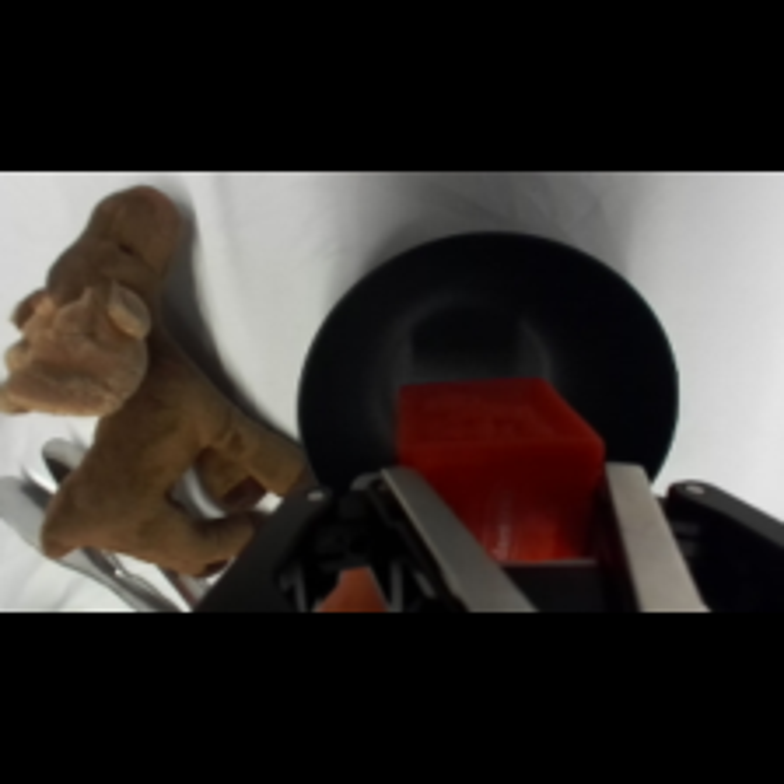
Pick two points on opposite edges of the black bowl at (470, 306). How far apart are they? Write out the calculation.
Real span ≈ 16.0 cm
Opposite edges: (304, 365), (671, 353)
Span in the image = √((671 − 304)² + (365 − 353)²) = 367 px
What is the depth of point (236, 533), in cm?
25.5
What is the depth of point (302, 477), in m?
0.259
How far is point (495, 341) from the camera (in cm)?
23.5
